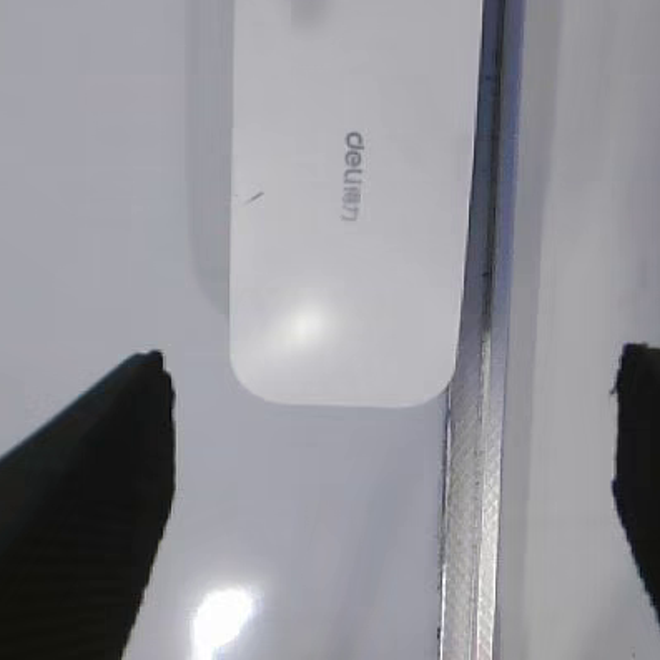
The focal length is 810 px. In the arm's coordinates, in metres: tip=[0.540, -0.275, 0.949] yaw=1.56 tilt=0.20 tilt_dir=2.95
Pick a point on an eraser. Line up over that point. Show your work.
Eraser: at (388, 358)
Where the gripper would land: (373, 249)
Offset right in the image ≈ 0.003 m
Offset up in the image ≈ -0.029 m
Image right, in the arm's axes = (cos(yaw), sin(yaw)) = (cos(1.56), sin(1.56)) = (0.011, 1.000)
Image up, in the arm's axes = (-sin(yaw), cos(yaw)) = (-1.000, 0.011)
Move = offset right * image right + offset up * image up = 0.003 * (0.011, 1.000) + (-0.029) * (-1.000, 0.011) = (0.029, 0.003) m
Goal = tip + move = (0.540, -0.275) + (0.029, 0.003) = (0.569, -0.272) m
Length of the move = sqrt(0.029^2 + 0.003^2) = 0.029 m
Lined up already (within 0.02 m)? 0.029 >= 0.02, so no
